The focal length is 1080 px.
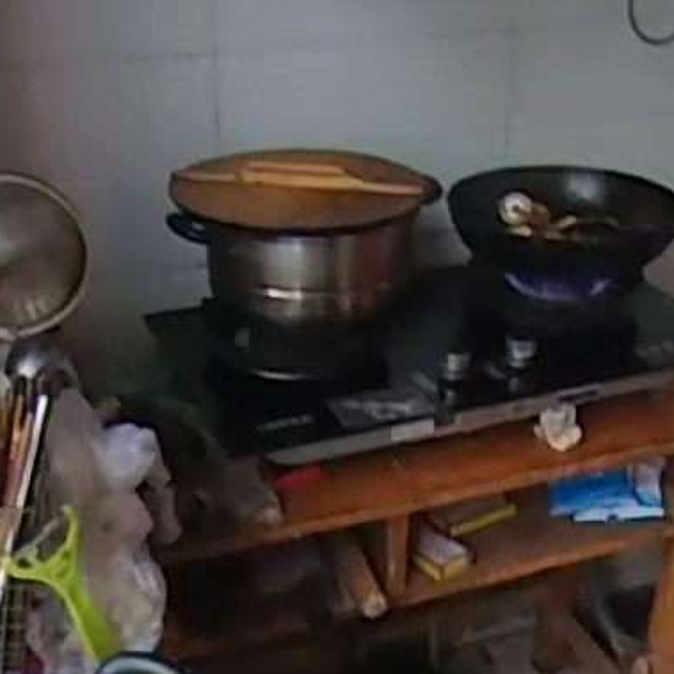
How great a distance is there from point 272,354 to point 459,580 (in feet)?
1.267

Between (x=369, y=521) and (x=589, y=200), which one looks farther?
(x=589, y=200)

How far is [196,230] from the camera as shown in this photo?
1.283 m

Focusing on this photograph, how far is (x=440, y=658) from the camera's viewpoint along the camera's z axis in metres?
1.953

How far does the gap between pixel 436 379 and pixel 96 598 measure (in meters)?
0.588

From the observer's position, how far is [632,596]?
2.086 metres

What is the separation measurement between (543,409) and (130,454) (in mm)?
618

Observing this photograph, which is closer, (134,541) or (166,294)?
(134,541)

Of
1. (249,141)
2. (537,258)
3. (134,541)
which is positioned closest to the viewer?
(134,541)

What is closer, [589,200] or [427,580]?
[427,580]

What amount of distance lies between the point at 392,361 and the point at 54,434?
619 millimetres

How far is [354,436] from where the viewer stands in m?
1.291

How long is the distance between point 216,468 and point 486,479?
0.342 m

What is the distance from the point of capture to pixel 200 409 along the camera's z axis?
141.7 cm

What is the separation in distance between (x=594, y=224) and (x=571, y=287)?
4.33 inches

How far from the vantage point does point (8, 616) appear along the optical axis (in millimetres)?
800

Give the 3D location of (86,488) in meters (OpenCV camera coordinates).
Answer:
(-0.212, 0.128, 0.905)

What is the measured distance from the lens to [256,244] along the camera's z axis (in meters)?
1.266

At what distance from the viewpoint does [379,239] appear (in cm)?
124.8

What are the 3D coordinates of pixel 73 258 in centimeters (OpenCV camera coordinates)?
(-22.3, -6.6, 91.3)

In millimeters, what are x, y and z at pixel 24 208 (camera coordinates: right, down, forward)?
(-261, -106, 899)

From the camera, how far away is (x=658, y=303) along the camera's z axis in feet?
4.990

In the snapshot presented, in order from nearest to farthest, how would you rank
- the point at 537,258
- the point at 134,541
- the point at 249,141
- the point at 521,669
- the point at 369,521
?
the point at 134,541, the point at 369,521, the point at 537,258, the point at 249,141, the point at 521,669
